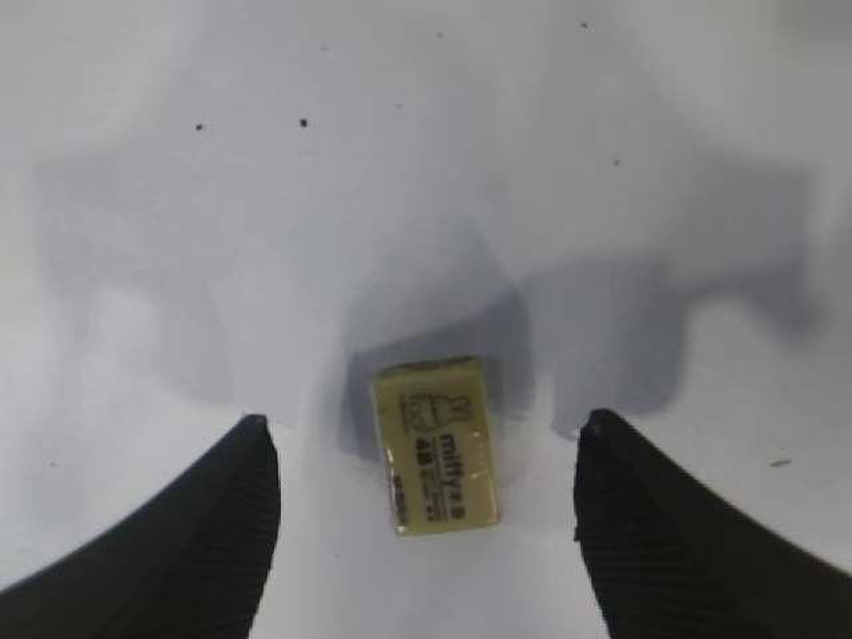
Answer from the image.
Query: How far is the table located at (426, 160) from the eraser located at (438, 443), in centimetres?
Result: That's roughly 5.4 cm.
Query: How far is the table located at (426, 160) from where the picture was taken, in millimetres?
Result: Its depth is about 127 mm.
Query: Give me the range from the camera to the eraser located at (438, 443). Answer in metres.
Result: Depth: 0.124 m.
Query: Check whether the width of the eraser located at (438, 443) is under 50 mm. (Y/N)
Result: Y.
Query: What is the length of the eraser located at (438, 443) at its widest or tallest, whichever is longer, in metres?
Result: It's 0.033 m long.
